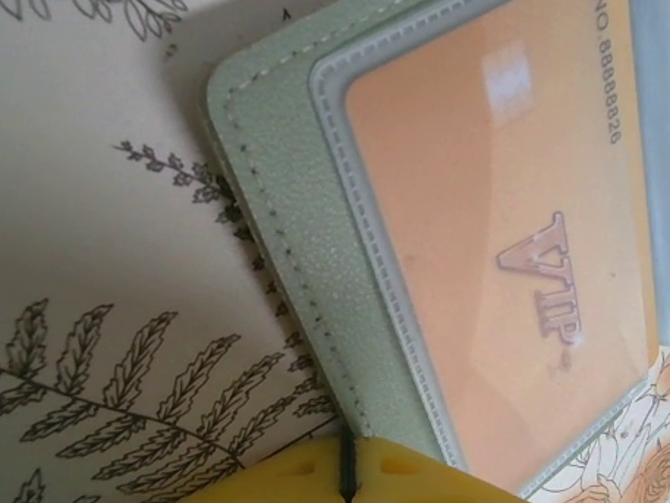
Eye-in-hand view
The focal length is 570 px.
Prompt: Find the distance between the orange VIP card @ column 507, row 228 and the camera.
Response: 90 millimetres

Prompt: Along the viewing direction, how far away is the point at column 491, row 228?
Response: 88 millimetres

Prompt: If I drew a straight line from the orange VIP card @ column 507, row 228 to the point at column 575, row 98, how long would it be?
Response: 23 millimetres

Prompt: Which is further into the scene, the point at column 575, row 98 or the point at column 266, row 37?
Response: the point at column 575, row 98

